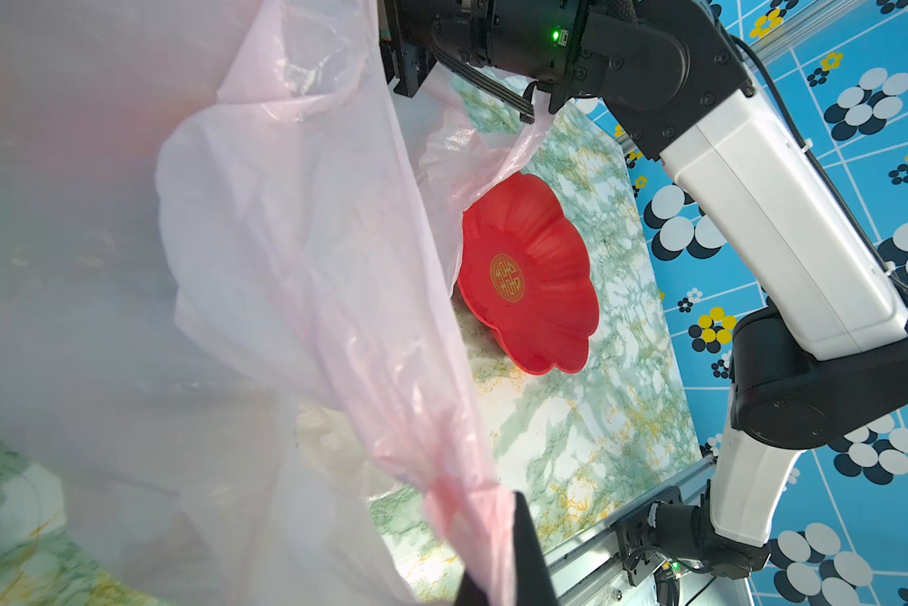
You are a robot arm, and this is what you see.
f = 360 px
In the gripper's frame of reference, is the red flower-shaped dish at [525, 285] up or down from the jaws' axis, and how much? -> down by 11.0 centimeters
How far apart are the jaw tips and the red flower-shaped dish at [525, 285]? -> 39.5 centimeters
